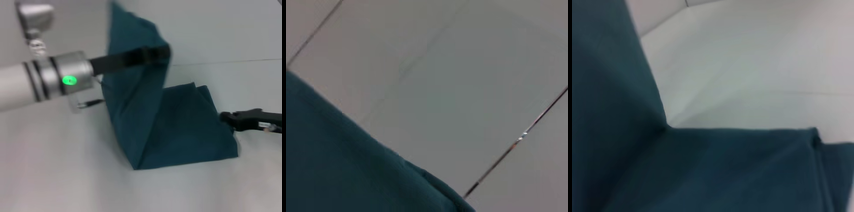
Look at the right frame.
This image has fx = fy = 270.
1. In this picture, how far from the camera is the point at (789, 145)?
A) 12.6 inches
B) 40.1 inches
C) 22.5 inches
A) 12.6 inches
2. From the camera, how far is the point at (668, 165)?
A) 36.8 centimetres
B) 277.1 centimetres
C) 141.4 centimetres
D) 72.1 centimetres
A) 36.8 centimetres
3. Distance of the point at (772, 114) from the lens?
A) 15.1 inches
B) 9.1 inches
A) 15.1 inches
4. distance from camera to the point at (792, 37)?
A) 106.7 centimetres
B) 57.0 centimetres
B) 57.0 centimetres
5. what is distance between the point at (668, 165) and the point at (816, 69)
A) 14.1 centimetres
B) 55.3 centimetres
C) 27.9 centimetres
C) 27.9 centimetres
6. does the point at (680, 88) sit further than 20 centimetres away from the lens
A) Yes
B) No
A) Yes
